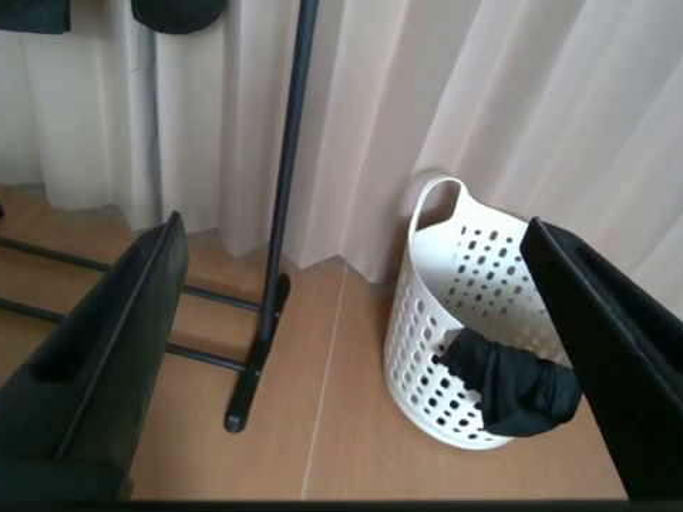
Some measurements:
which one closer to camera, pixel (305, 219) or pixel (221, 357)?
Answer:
Pixel (221, 357).
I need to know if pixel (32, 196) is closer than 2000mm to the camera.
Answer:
Yes.
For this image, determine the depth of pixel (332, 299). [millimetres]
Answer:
~1174mm.
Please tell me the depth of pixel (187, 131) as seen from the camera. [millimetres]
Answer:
~1007mm.
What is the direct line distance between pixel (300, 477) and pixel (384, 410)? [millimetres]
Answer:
~229mm.
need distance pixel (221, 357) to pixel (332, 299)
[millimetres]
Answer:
~333mm.
